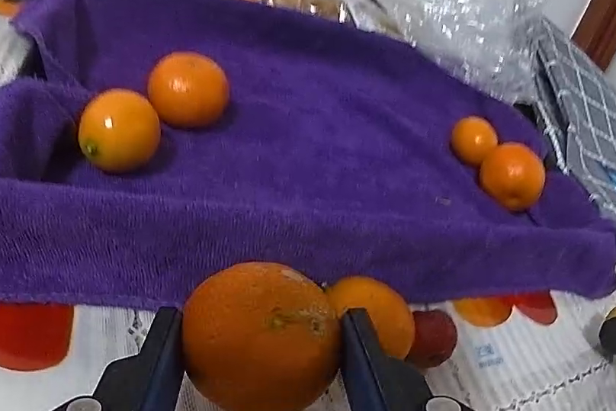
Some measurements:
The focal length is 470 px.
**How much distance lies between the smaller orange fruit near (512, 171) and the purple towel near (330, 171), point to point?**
roughly 11.4 cm

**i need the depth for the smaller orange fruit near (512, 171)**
roughly 25.2 cm

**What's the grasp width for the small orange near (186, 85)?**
roughly 4.0 cm

